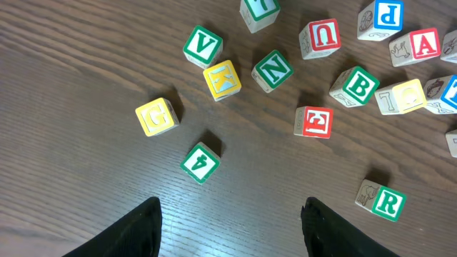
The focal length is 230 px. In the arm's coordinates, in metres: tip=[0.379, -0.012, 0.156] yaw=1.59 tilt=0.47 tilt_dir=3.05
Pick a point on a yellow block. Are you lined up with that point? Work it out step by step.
Yellow block: pixel (408, 92)
Where the gripper would land: (221, 164)
Gap right in the image ~ 0.190 m
Gap up in the image ~ 0.073 m
Image right, in the arm's axes = (cos(yaw), sin(yaw)) = (cos(1.59), sin(1.59)) = (-0.019, 1.000)
Image up, in the arm's axes = (-sin(yaw), cos(yaw)) = (-1.000, -0.019)
Move = gap right * image right + gap up * image up = 0.190 * (-0.019, 1.000) + 0.073 * (-1.000, -0.019) = (-0.077, 0.189) m
Target = tip + move = (0.379, -0.012) + (-0.077, 0.189) = (0.302, 0.177) m
Length of the move = sqrt((-0.077)**2 + 0.189**2) = 0.204 m
Lined up (within 0.02 m)? 0.204 >= 0.02, so no
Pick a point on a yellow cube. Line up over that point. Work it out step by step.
Yellow cube: pixel (221, 77)
Where the gripper would land: (221, 164)
Gap right in the image ~ 0.000 m
Gap up in the image ~ 0.086 m
Image right, in the arm's axes = (cos(yaw), sin(yaw)) = (cos(1.59), sin(1.59)) = (-0.019, 1.000)
Image up, in the arm's axes = (-sin(yaw), cos(yaw)) = (-1.000, -0.019)
Move = gap right * image right + gap up * image up = 0.000 * (-0.019, 1.000) + 0.086 * (-1.000, -0.019) = (-0.086, -0.002) m
Target = tip + move = (0.379, -0.012) + (-0.086, -0.002) = (0.293, -0.014) m
Length of the move = sqrt((-0.086)**2 + (-0.002)**2) = 0.086 m
Lined up to begin with (within 0.02 m)? 0.086 >= 0.02, so no
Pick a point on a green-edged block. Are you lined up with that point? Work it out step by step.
Green-edged block: pixel (201, 163)
Where the gripper would land: (221, 164)
Gap right in the image ~ -0.020 m
Gap up in the image ~ 0.000 m
Image right, in the arm's axes = (cos(yaw), sin(yaw)) = (cos(1.59), sin(1.59)) = (-0.019, 1.000)
Image up, in the arm's axes = (-sin(yaw), cos(yaw)) = (-1.000, -0.019)
Move = gap right * image right + gap up * image up = -0.020 * (-0.019, 1.000) + 0.000 * (-1.000, -0.019) = (0.000, -0.020) m
Target = tip + move = (0.379, -0.012) + (0.000, -0.020) = (0.379, -0.032) m
Length of the move = sqrt(0.000**2 + (-0.020)**2) = 0.02000 m
Lined up (within 0.02 m)? 0.02000 >= 0.02, so no
